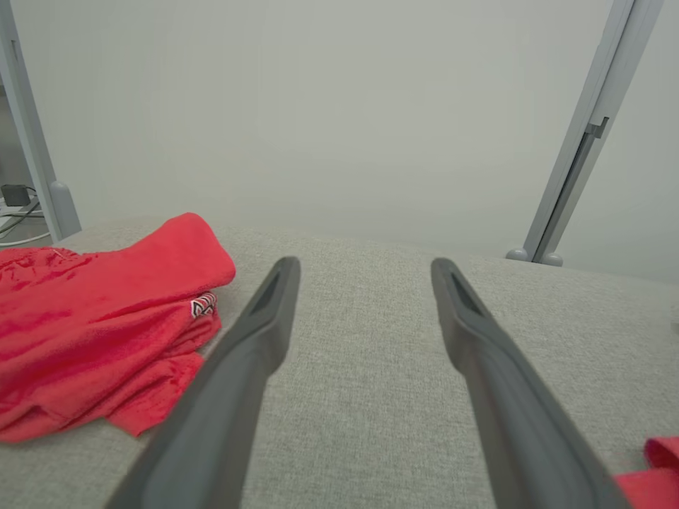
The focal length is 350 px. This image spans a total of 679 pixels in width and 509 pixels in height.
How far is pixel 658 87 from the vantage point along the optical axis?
47.2cm

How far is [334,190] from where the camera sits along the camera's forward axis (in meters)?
0.663

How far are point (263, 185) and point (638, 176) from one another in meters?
0.683

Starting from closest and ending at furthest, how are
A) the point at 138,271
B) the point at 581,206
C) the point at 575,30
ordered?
the point at 138,271 → the point at 575,30 → the point at 581,206

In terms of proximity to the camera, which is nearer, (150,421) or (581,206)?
(150,421)

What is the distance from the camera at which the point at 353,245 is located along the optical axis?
38.0 cm

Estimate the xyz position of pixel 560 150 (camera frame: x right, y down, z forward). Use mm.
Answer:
(379, -178, 551)

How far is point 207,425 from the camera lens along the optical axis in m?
0.062

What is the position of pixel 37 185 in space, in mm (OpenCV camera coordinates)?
(-646, -148, 782)

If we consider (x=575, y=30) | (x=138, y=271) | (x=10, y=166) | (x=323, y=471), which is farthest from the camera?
(x=10, y=166)

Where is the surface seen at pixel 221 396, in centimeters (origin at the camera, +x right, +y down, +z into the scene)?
(-2.2, 2.7, 6.7)

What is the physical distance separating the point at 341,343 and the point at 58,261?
210mm

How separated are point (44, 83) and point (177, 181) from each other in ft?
0.934

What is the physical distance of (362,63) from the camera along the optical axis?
544mm

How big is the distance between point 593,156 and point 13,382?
733mm

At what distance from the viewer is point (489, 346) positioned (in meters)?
0.072

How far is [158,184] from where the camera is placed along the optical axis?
725 millimetres

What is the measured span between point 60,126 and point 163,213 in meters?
0.243

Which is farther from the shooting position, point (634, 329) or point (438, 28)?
point (438, 28)

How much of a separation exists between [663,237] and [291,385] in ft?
2.460

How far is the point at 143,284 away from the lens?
0.223m

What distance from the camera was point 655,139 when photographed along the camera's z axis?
0.508 m

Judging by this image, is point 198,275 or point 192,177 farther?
point 192,177
